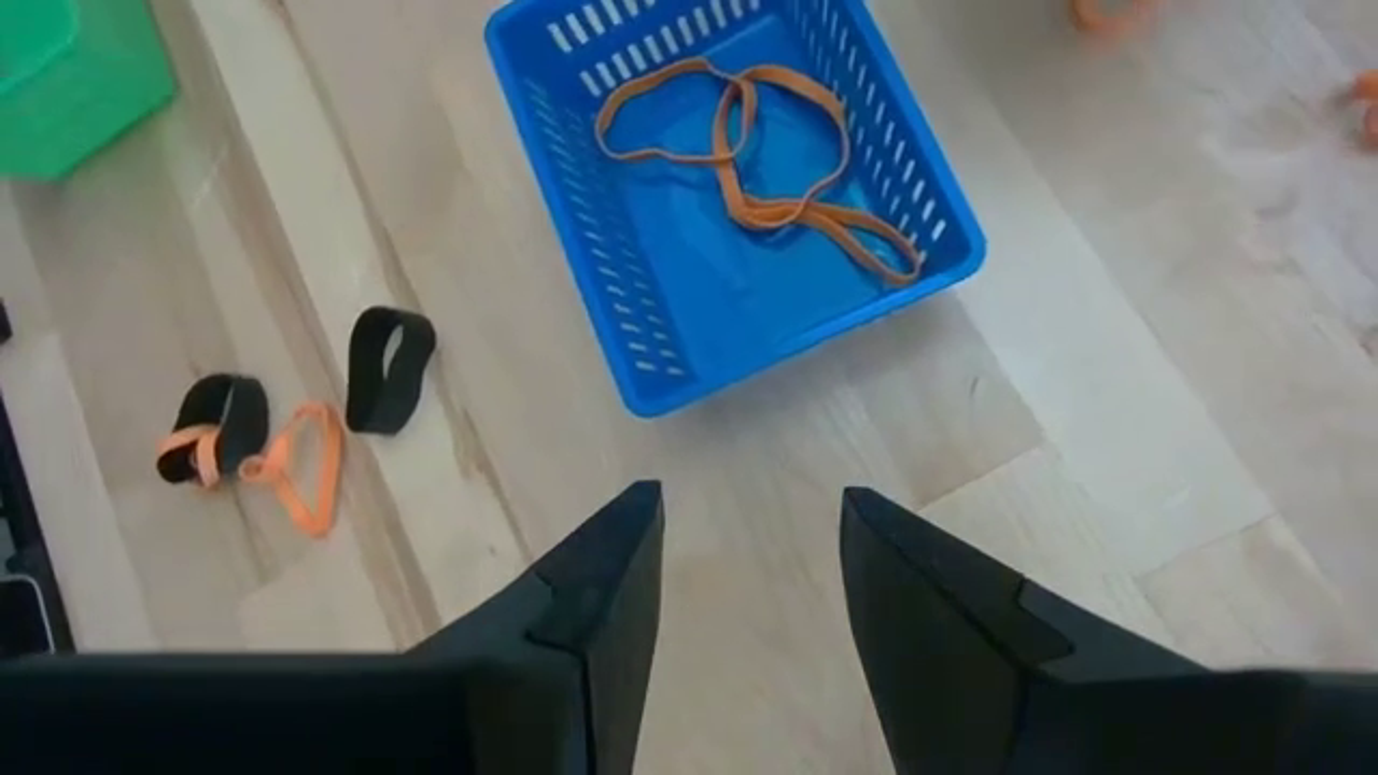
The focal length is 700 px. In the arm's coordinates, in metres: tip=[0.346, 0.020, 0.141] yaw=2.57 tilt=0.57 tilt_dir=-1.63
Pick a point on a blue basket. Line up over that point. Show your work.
Blue basket: at (685, 242)
Spot straight below the gripper: (845, 495)
Error right in the picture ≈ -0.059 m
Error up in the picture ≈ 0.097 m
Picture right, in the arm's axes = (cos(yaw), sin(yaw)) = (cos(2.57), sin(2.57)) = (-0.841, 0.541)
Picture up, in the arm's axes = (-sin(yaw), cos(yaw)) = (-0.541, -0.841)
Move = error right · picture right + error up · picture up = -0.059 · (-0.841, 0.541) + 0.097 · (-0.541, -0.841) = (-0.003, -0.113) m
New position = tip + move = (0.346, 0.020) + (-0.003, -0.113) = (0.343, -0.093) m
Length of the move = √((-0.003)² + (-0.113)²) = 0.113 m
Lined up already (within 0.02 m)? 0.113 ≥ 0.02, so no
